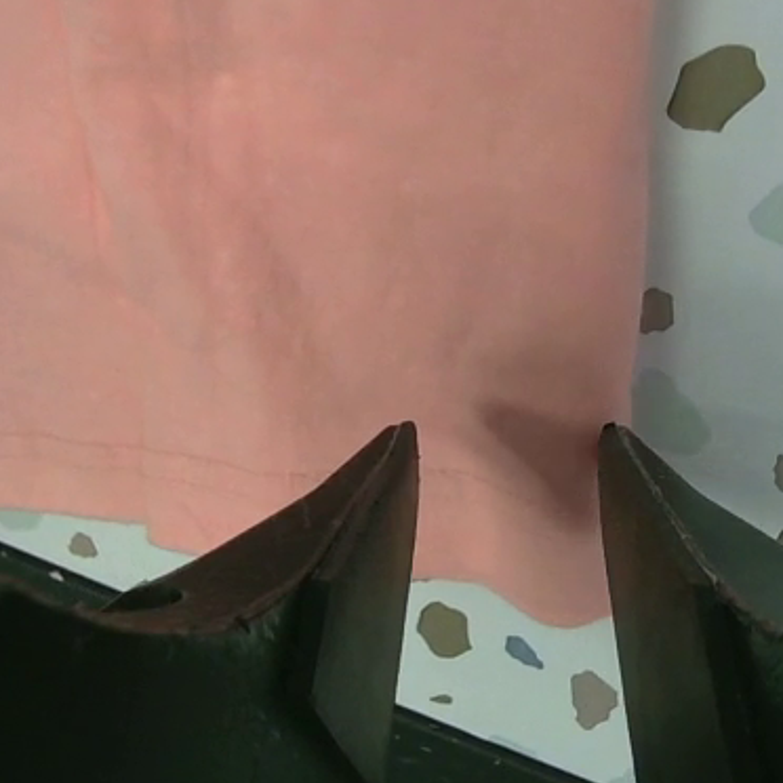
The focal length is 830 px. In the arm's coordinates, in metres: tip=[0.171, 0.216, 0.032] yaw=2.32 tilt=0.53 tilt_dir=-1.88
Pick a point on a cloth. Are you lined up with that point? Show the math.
Cloth: pixel (236, 131)
Spot straight below the gripper: (528, 402)
Error right in the picture ≈ -0.057 m
Error up in the picture ≈ 0.050 m
Picture right, in the arm's axes = (cos(yaw), sin(yaw)) = (cos(2.32), sin(2.32)) = (-0.681, 0.732)
Picture up, in the arm's axes = (-sin(yaw), cos(yaw)) = (-0.732, -0.681)
Move = error right × picture right + error up × picture up = -0.057 × (-0.681, 0.732) + 0.050 × (-0.732, -0.681) = (0.002, -0.076) m
Target = tip + move = (0.171, 0.216) + (0.002, -0.076) = (0.173, 0.140) m
Distance to move = √(0.002² + (-0.076)²) = 0.076 m
Lined up (within 0.02 m)? 0.076 ≥ 0.02, so no
